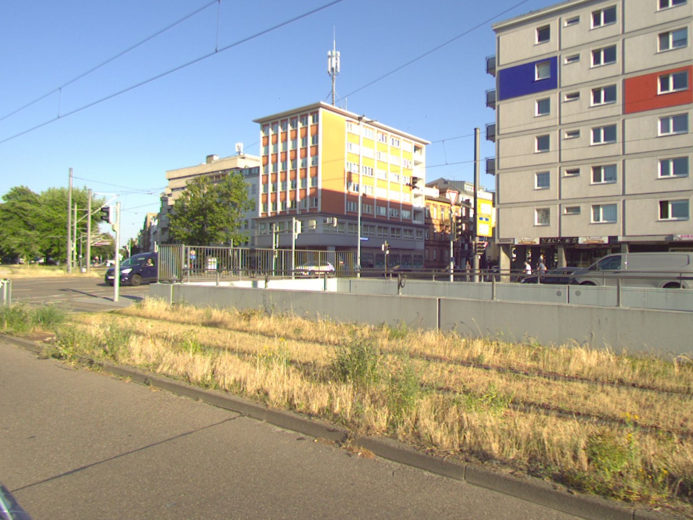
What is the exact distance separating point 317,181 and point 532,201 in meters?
34.8

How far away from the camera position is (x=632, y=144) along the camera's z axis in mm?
32501

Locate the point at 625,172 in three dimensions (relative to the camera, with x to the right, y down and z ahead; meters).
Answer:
(19.48, -5.97, 32.79)

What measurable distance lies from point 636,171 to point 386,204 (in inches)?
1854

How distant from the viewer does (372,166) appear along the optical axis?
74688mm

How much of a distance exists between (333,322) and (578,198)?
3066 centimetres

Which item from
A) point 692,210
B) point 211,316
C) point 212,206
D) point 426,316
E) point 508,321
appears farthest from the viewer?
point 212,206

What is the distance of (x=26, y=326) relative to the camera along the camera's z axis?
985 cm

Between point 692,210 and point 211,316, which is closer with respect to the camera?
point 211,316

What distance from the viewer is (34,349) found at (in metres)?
8.01

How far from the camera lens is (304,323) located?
10140 mm

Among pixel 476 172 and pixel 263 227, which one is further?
pixel 263 227

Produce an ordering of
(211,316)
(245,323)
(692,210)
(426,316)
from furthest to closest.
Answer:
(692,210)
(211,316)
(245,323)
(426,316)

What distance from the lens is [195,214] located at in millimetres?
75790

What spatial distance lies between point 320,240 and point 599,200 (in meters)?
38.5

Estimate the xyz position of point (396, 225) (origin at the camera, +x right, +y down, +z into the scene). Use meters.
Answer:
(8.14, -5.39, 78.68)

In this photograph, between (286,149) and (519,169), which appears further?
(286,149)

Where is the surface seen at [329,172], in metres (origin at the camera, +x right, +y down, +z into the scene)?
(-2.28, -11.72, 67.58)

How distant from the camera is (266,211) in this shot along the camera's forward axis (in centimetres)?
7412

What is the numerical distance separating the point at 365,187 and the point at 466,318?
66.4 metres

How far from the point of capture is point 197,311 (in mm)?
12930

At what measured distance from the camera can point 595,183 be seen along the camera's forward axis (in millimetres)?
34090

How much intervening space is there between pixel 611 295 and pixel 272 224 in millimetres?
61255
